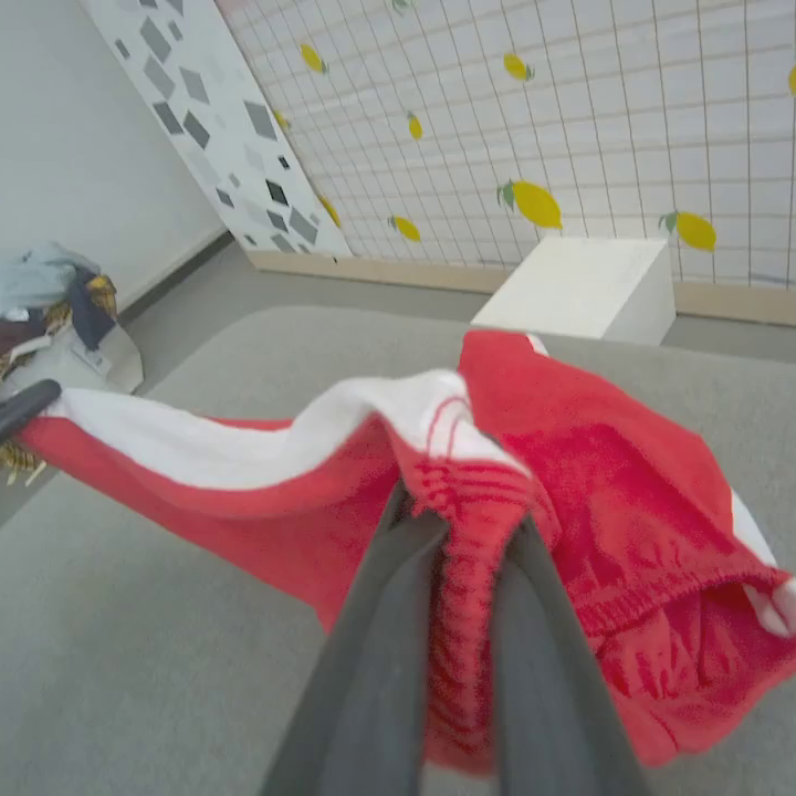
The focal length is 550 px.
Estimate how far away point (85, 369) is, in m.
1.357
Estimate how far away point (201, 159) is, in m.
1.418
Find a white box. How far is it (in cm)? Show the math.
Pixel: (582, 289)
Edge pixels: (509, 276), (673, 290)
Span in the image = √((673 − 509)² + (290 − 276)²) = 165 px
True span ≈ 25.1 cm
Distance = focal length × true span / span in the image = 550 × 25.1 / 165 = 83.7 cm
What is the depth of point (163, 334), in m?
1.671
